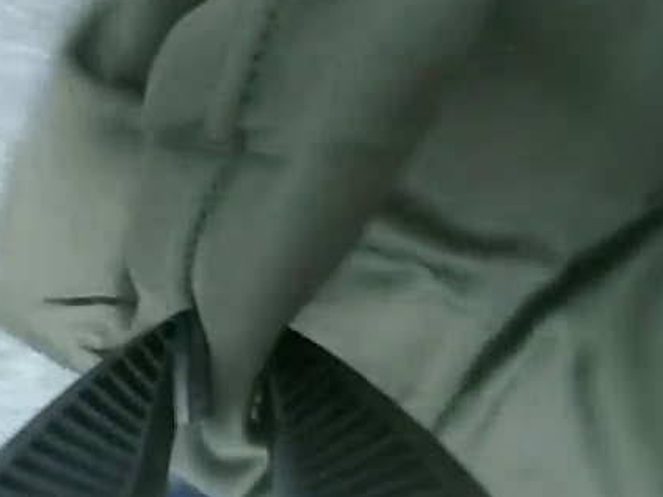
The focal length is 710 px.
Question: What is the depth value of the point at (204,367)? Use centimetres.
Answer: 12.0 cm

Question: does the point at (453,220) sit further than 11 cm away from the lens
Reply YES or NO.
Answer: YES

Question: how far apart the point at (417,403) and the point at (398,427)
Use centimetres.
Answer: 9.4 cm

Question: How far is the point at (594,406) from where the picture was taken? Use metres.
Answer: 0.193 m

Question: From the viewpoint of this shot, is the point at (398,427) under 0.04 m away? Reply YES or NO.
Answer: NO

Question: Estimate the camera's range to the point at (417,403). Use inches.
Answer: 7.5 in

